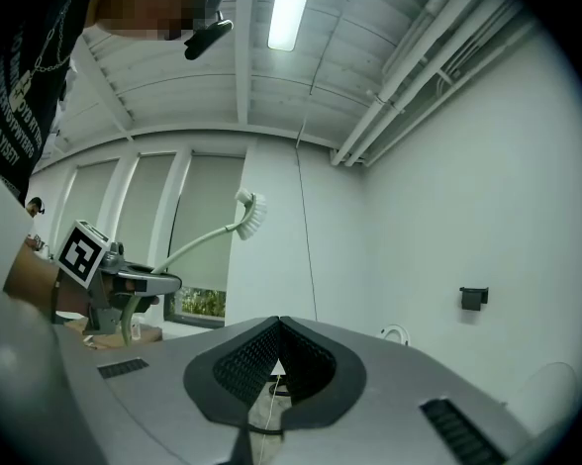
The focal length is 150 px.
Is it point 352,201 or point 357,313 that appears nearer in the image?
point 357,313

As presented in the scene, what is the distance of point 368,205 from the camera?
1.76 metres

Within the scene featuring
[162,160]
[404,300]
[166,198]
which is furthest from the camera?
[162,160]

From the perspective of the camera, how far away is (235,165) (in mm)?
1673

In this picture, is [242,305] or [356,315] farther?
[356,315]

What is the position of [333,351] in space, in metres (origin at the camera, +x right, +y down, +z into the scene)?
(0.021, 0.056, 0.058)

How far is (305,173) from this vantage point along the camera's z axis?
1670 mm

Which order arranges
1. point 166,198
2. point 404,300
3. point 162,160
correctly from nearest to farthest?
point 404,300 < point 166,198 < point 162,160

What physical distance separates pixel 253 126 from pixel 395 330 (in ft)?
7.55

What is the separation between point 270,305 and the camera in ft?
4.07

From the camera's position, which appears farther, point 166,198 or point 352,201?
point 352,201

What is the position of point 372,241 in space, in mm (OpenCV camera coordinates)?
(955, 100, 1637)

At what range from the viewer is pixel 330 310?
135.2cm

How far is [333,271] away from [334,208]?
693mm

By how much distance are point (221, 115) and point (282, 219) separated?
4.612 ft

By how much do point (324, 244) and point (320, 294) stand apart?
1.625 ft

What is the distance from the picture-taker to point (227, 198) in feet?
5.11

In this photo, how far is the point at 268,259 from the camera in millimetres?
1342

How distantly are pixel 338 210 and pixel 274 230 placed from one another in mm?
757

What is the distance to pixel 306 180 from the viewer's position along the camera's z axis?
1650 mm

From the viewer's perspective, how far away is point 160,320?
108.0 centimetres

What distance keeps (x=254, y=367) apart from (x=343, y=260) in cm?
157.5

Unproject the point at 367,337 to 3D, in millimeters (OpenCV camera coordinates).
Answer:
(44, 59, 68)
